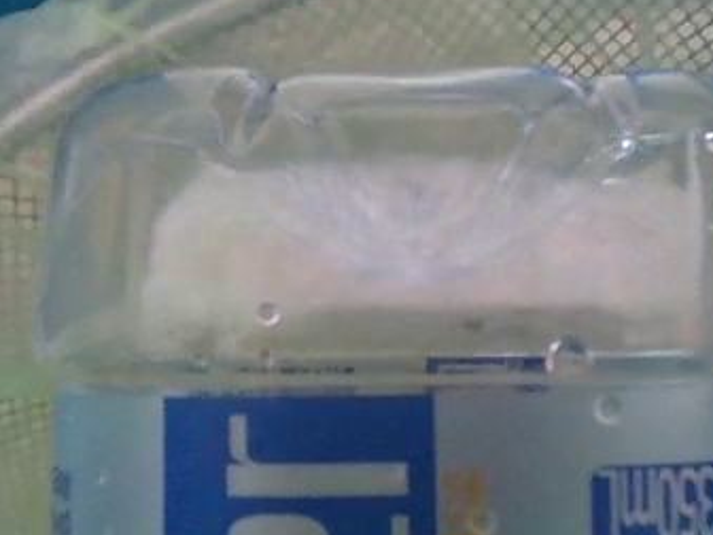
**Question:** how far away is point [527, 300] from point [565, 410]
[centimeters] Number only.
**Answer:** 0.8

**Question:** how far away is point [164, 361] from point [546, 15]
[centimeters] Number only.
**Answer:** 10.9

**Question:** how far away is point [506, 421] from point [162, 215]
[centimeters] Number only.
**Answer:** 3.3

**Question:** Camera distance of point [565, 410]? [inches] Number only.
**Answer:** 2.0

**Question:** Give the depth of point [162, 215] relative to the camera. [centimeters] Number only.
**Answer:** 6.9

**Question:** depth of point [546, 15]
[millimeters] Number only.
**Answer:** 147

